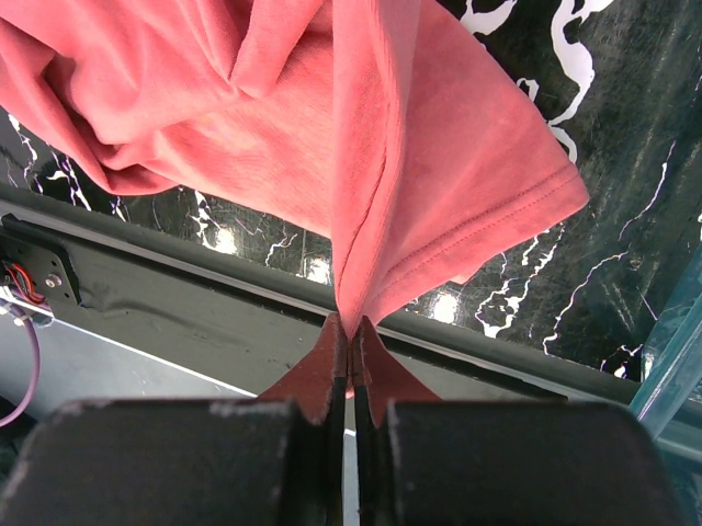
For point <484, 78> versus point <26, 323>, the deeper object is point <26, 323>.
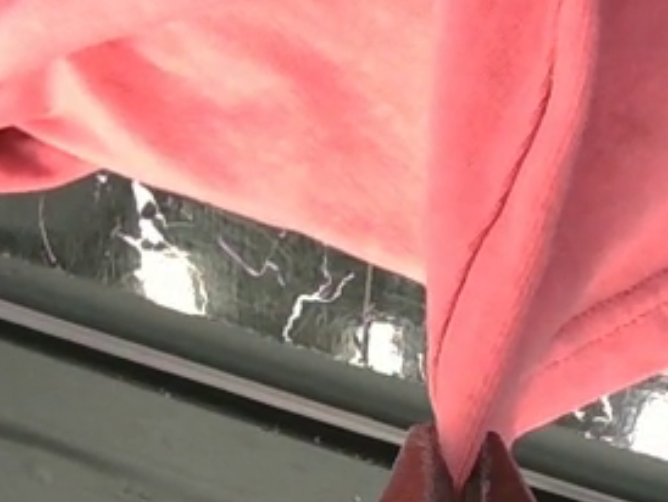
For point <447, 349> versus point <315, 183>, the deeper object is point <315, 183>.
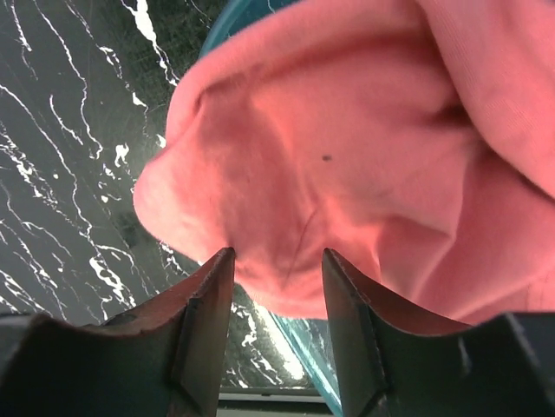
For point <127, 58> versus point <150, 292>, the deeper object is point <150, 292>.
